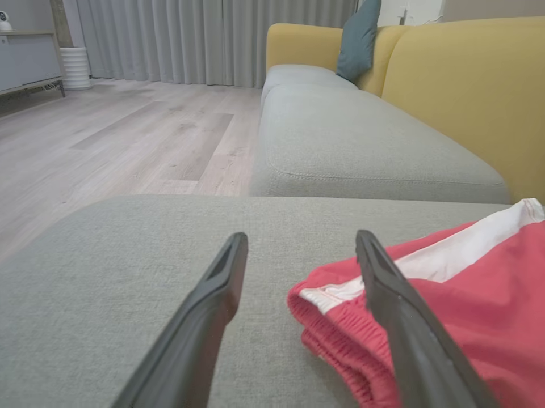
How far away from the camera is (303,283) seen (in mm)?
174

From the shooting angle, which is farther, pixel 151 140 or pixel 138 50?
pixel 138 50

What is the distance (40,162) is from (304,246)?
5.064 feet

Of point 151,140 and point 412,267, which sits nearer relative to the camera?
point 412,267

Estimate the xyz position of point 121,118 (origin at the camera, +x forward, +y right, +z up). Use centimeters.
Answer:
(201.9, -103.5, 58.7)

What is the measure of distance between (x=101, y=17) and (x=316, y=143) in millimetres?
3771

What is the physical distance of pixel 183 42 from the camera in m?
3.291

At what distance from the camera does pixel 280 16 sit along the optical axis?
3159mm

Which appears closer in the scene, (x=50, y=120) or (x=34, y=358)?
(x=34, y=358)

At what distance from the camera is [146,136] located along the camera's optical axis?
5.609 ft

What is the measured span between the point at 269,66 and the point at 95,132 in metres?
1.606

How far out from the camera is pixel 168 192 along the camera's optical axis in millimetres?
1134

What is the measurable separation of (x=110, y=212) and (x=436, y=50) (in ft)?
3.728

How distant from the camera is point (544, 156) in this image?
51.3 centimetres

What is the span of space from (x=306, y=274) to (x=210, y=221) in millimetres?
134

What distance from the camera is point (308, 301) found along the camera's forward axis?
162mm

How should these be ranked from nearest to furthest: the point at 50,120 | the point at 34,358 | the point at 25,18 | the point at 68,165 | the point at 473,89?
the point at 34,358 → the point at 473,89 → the point at 68,165 → the point at 50,120 → the point at 25,18

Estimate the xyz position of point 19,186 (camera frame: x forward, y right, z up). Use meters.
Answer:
(1.143, -0.986, 0.069)

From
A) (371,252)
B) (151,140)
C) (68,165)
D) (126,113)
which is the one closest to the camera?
(371,252)

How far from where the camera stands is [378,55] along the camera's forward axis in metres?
1.489

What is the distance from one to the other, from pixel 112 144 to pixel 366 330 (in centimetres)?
175.2

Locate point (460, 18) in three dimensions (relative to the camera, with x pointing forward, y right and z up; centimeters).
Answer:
(127.8, 91.9, 91.6)

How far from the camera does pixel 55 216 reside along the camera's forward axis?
38.31 inches
